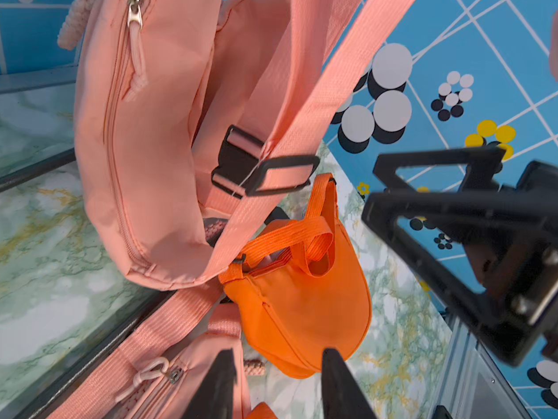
For alignment with the pink bag at pixel (x=162, y=91), how much vertical motion in the tool frame does the gripper need in inches? -> up by 1.9
If the end effector should aim straight at the strap at pixel (x=259, y=418), what in-plane move is needed in inches? -> left by 0.5, down by 9.3
I'm aiming for the pink bag at pixel (x=162, y=91): left or right from here? -> left
How far away from the viewer does the strap at pixel (x=259, y=418) sit in inches? Number only. -> 11.9
